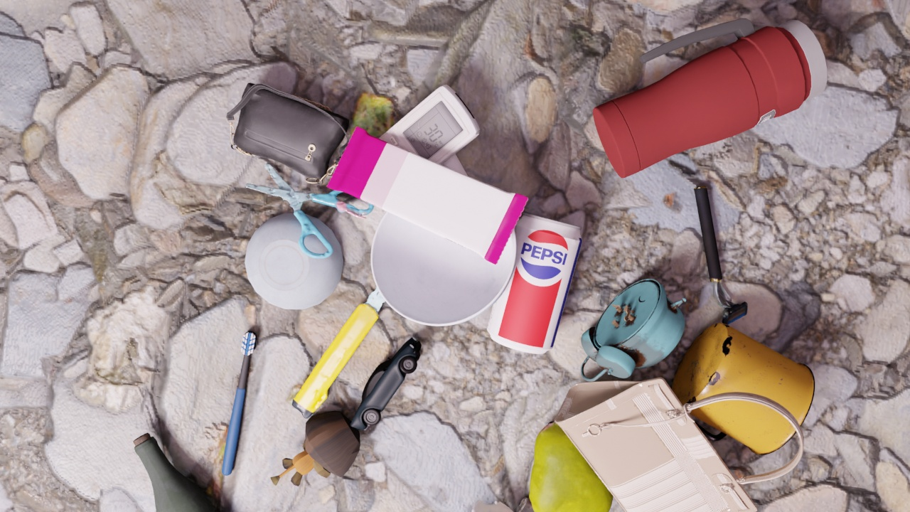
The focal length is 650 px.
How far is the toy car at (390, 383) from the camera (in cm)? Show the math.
Opposite edges: (417, 339), (353, 428)
True size across the view ≈ 11.6 cm
Apparent size = √((417 - 353)² + (428 - 339)²) = 110 px
Distance = focal length × true size / apparent size = 650 × 11.6 / 110 = 68.5 cm
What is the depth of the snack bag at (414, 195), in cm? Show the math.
Opposite edges: (343, 152), (513, 231)
True size across the view ≈ 18.1 cm
Apparent size = √((513 - 343)² + (231 - 152)²) = 187 px
Distance = focal length × true size / apparent size = 650 × 18.1 / 187 = 62.9 cm
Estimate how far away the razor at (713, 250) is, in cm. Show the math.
Opposite edges: (697, 186), (736, 319)
True size across the view ≈ 14.5 cm
Apparent size = √((736 - 697)² + (319 - 186)²) = 139 px
Distance = focal length × true size / apparent size = 650 × 14.5 / 139 = 67.8 cm
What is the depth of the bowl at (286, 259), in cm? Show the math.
Opposite edges: (245, 261), (343, 261)
True size across the view ≈ 10.5 cm
Apparent size = 343 - 245 = 98 px
Distance = focal length × true size / apparent size = 650 × 10.5 / 98 = 69.6 cm
